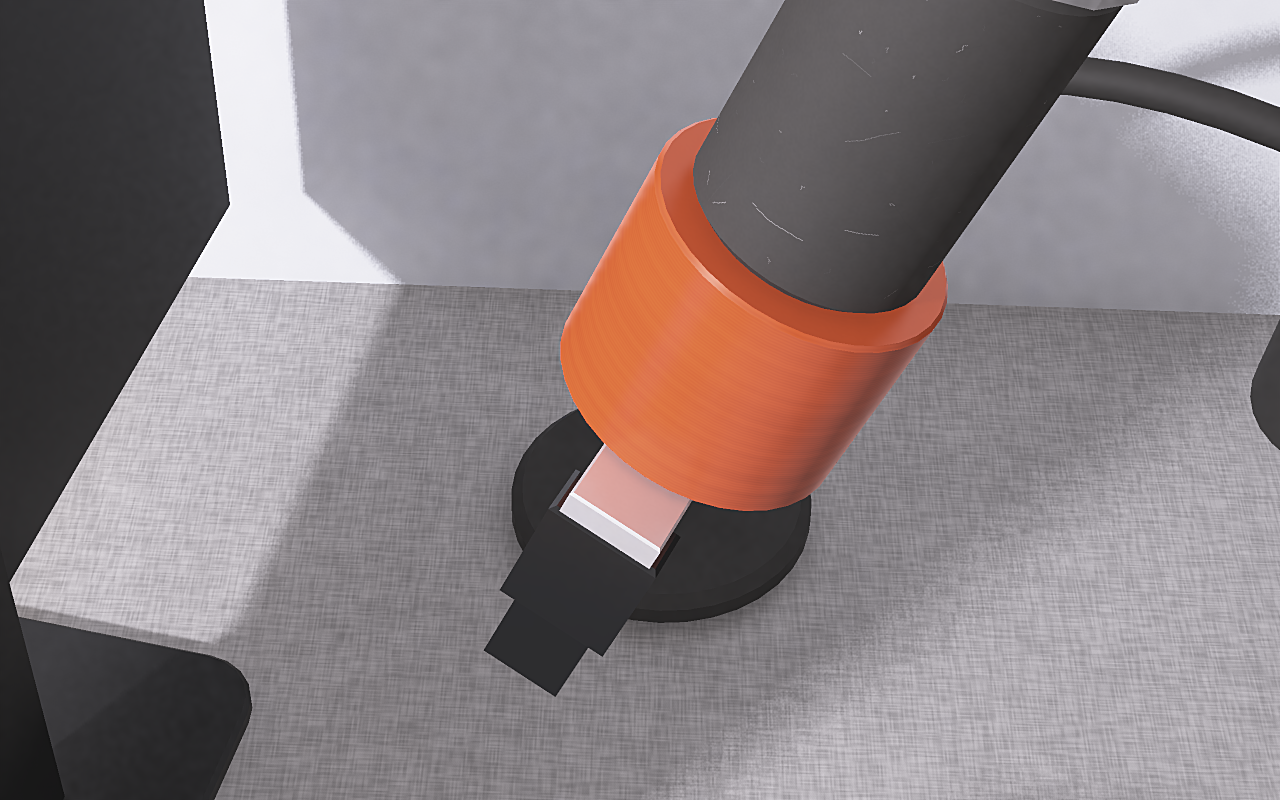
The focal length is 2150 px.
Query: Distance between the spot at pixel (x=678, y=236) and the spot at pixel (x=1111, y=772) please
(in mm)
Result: 567 mm
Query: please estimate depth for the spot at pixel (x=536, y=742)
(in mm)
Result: 886 mm
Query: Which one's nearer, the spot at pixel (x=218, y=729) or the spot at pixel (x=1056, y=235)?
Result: the spot at pixel (x=218, y=729)
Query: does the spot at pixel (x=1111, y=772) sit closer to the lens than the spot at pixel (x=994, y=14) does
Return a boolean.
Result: false
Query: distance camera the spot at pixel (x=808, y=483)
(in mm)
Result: 414 mm
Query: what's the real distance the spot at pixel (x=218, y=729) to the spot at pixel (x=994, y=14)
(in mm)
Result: 615 mm
